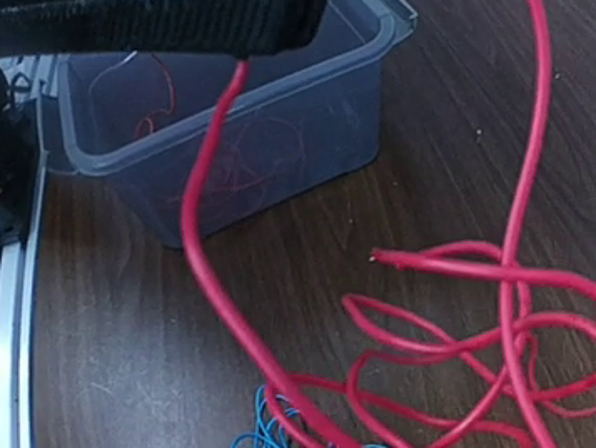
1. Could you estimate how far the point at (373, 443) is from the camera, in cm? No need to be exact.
Around 34 centimeters
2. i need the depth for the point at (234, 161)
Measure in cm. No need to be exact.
Around 39 centimeters
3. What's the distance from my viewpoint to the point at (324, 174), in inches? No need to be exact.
Around 18 inches
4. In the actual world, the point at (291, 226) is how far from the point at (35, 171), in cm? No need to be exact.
Around 29 centimeters
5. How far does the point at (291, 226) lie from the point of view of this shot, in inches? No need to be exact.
Around 18 inches
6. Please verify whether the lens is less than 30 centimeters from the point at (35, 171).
No
